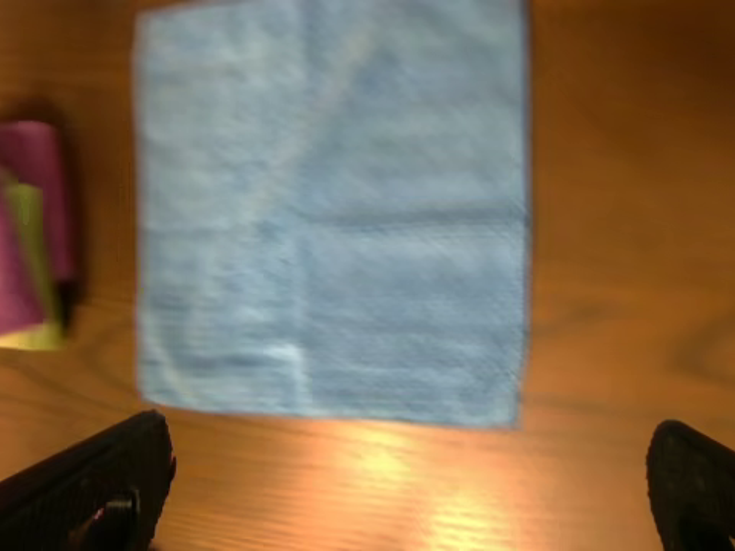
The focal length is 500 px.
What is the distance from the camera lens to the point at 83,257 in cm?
42.1

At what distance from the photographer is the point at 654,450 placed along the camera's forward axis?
9.0 centimetres

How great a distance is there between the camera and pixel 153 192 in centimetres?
39.5

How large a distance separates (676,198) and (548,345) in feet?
0.368

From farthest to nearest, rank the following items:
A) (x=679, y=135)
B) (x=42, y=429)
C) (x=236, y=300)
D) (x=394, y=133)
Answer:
(x=42, y=429)
(x=236, y=300)
(x=394, y=133)
(x=679, y=135)

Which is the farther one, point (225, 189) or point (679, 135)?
point (225, 189)

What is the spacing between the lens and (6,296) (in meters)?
0.373

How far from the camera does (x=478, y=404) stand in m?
0.313

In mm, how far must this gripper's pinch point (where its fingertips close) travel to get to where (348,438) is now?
263

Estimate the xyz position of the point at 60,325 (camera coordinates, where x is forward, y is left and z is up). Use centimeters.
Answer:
(42.7, 25.2, -4.1)

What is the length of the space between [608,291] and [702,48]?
0.147 meters

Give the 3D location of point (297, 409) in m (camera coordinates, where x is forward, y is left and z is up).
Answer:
(0.357, 0.049, -0.095)

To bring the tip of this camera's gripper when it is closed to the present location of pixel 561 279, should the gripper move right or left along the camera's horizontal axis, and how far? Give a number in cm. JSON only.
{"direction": "right", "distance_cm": 11.0}

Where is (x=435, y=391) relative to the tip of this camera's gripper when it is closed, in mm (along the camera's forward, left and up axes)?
(228, -38, -41)

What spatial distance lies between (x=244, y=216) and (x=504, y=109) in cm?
19.5

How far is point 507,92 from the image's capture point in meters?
0.301

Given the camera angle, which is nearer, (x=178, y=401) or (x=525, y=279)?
(x=525, y=279)

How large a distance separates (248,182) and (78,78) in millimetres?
182

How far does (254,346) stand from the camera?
0.367 metres

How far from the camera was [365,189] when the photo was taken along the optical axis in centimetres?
33.5

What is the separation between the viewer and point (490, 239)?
0.307 metres

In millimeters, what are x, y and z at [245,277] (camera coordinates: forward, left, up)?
(369, 88, -2)

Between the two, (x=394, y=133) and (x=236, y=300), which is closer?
(x=394, y=133)

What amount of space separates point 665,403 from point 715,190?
0.410ft

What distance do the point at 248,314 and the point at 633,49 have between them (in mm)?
303

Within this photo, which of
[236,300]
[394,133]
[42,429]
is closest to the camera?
[394,133]

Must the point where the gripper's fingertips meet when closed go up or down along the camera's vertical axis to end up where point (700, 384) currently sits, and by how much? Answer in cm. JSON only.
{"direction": "down", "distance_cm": 2.8}
